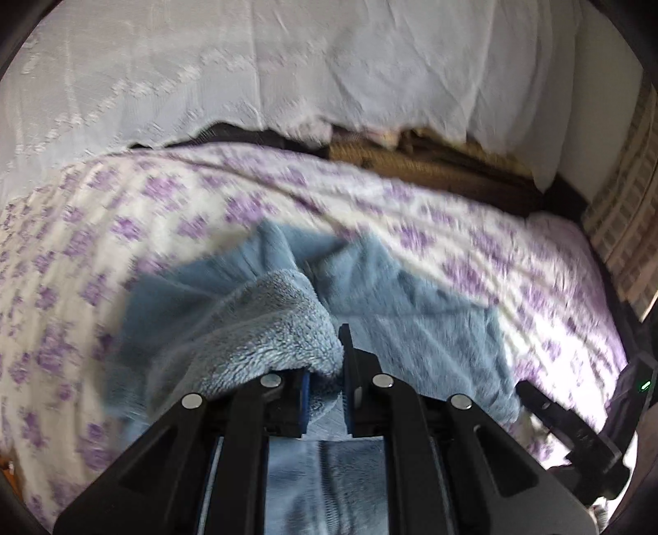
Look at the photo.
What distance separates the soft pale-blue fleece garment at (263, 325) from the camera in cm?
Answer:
9.2 centimetres
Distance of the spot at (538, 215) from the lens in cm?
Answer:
50.5 centimetres
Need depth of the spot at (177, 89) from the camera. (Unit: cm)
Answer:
36.2 centimetres
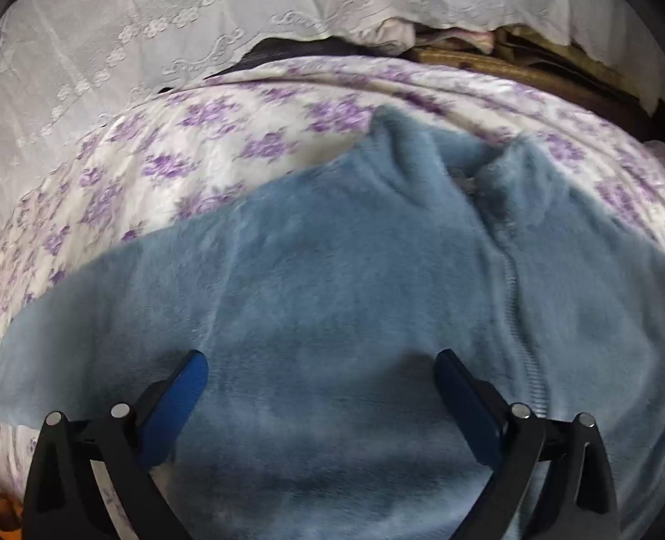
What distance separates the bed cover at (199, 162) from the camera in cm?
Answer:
21.6 centimetres
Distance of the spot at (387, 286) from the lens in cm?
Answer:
12.3 centimetres
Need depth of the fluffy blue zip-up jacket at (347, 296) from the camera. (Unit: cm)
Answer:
12.2 centimetres
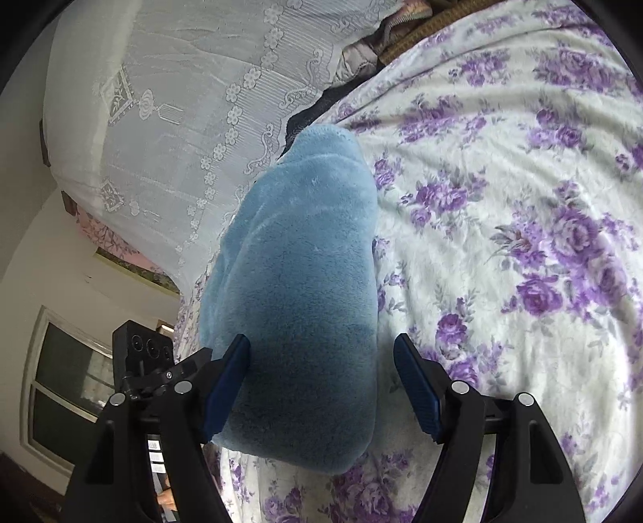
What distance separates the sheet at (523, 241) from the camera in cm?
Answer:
8.6 centimetres
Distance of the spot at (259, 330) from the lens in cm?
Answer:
11.8 centimetres
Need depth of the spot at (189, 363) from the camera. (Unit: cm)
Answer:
14.9 centimetres
